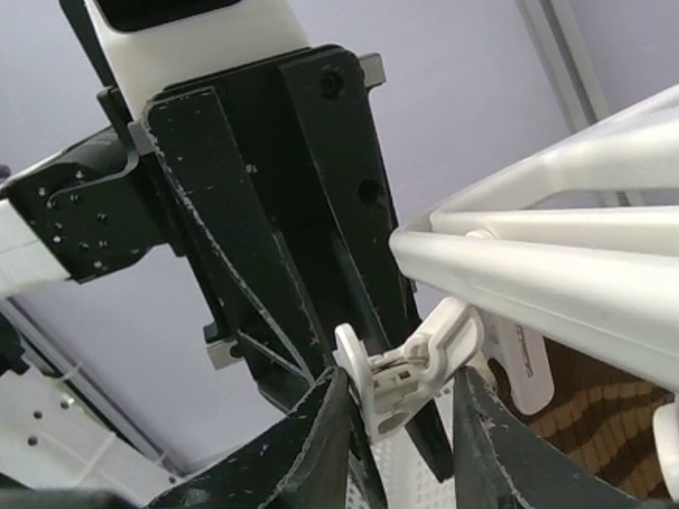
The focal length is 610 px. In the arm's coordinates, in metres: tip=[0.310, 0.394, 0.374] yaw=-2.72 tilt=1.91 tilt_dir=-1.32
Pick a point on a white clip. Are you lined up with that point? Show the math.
White clip: pixel (397, 380)
Where the gripper would land, going straight down: (404, 383)
Offset right in the image ≈ -0.001 m
Offset up in the image ≈ -0.002 m
Image right, in the arm's axes = (cos(yaw), sin(yaw)) = (cos(-2.72), sin(-2.72)) = (-0.912, -0.409)
Image up, in the arm's axes = (-sin(yaw), cos(yaw)) = (0.409, -0.912)
Move = offset right · image right + offset up · image up = -0.001 · (-0.912, -0.409) + (-0.002) · (0.409, -0.912) = (0.000, 0.002) m
New position = tip + move = (0.310, 0.394) + (0.000, 0.002) = (0.310, 0.396) m
Distance to move = √(0.000² + 0.002²) = 0.002 m
Lined up (within 0.02 m)? 0.002 < 0.02, so yes
